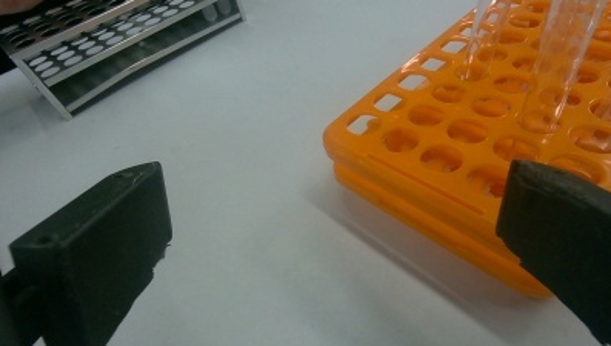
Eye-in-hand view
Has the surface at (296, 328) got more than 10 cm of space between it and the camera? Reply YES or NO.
YES

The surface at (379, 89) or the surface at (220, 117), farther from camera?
The surface at (220, 117)

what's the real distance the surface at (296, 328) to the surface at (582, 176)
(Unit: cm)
Roughly 13.8 cm

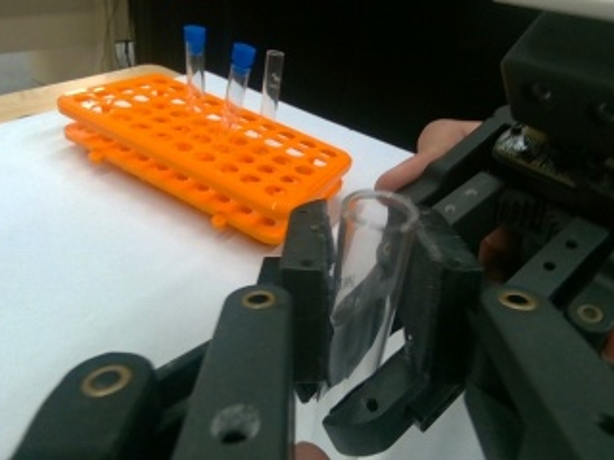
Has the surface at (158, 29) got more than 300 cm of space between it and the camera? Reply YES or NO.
NO

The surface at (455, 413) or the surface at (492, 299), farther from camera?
The surface at (455, 413)

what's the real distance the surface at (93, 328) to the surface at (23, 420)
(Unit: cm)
Roughly 5.8 cm

